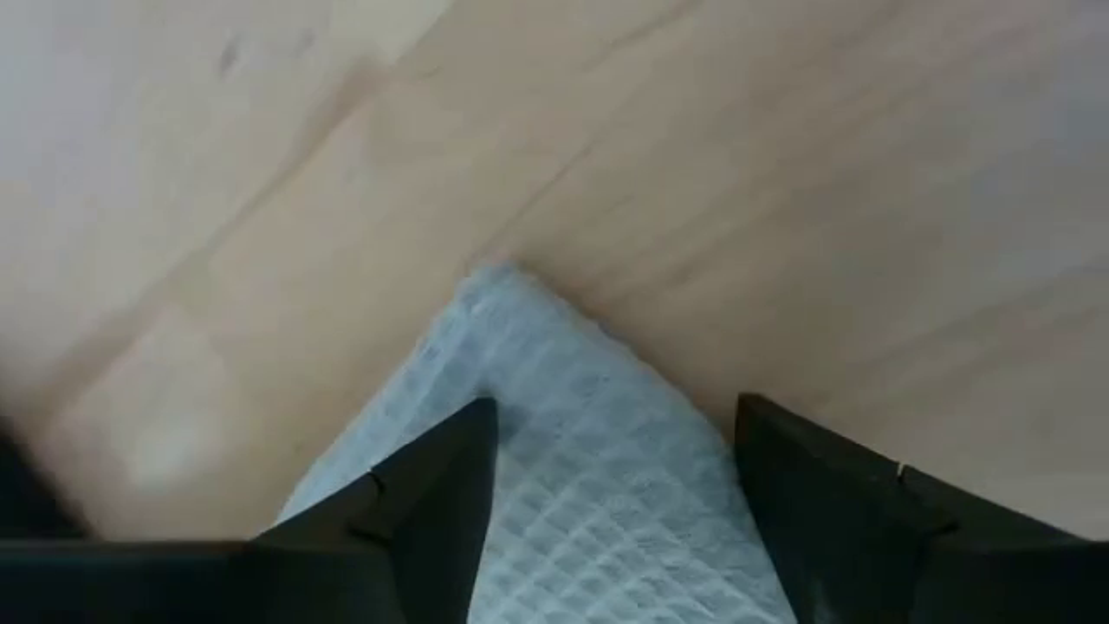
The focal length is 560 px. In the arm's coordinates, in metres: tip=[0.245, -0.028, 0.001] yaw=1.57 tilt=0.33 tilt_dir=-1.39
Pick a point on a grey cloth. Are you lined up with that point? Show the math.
Grey cloth: at (621, 543)
Going straight down, the gripper lands at: (610, 415)
Error right in the image ~ 0.005 m
Error up in the image ~ -0.024 m
Image right, in the arm's axes = (cos(yaw), sin(yaw)) = (cos(1.57), sin(1.57)) = (0.001, 1.000)
Image up, in the arm's axes = (-sin(yaw), cos(yaw)) = (-1.000, 0.001)
Move = error right * image right + error up * image up = 0.005 * (0.001, 1.000) + (-0.024) * (-1.000, 0.001) = (0.024, 0.005) m
New position = tip + move = (0.245, -0.028) + (0.024, 0.005) = (0.269, -0.023) m
Distance to move = sqrt(0.024**2 + 0.005**2) = 0.025 m
Lined up (within 0.02 m)? 0.025 >= 0.02, so no
